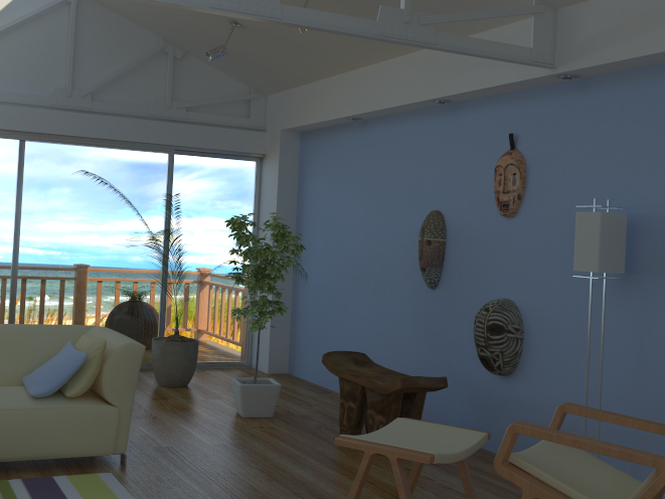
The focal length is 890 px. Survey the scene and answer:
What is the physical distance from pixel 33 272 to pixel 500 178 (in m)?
4.08

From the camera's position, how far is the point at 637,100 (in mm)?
4570

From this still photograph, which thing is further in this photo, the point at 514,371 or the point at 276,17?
the point at 514,371

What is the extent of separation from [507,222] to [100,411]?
2.62m

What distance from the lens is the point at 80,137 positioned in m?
7.53

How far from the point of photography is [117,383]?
4.66 metres

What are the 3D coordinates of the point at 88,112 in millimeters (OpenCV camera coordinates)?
(-2111, -1185, 7608)

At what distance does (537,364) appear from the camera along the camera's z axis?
518cm

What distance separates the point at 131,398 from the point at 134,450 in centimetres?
49

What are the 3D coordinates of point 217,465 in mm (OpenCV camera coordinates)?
(-618, 1160, 4832)

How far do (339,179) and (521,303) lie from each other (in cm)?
251

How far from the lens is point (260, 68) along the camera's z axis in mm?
7649

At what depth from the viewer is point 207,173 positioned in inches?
321

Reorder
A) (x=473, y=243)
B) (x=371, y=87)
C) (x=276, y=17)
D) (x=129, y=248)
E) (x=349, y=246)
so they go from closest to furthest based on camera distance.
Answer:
(x=276, y=17) < (x=473, y=243) < (x=371, y=87) < (x=349, y=246) < (x=129, y=248)

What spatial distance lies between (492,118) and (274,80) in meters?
2.76

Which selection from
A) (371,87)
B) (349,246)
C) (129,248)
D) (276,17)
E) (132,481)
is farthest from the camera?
(129,248)

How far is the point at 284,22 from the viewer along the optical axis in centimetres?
406

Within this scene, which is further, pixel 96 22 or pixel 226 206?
pixel 226 206

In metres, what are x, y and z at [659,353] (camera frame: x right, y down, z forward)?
(1.59, 0.50, 4.40)

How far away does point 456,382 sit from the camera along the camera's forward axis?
231 inches

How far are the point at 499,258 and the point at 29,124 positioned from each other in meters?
4.10

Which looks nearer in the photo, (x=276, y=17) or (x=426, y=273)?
(x=276, y=17)

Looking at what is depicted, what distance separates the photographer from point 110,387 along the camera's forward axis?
465cm
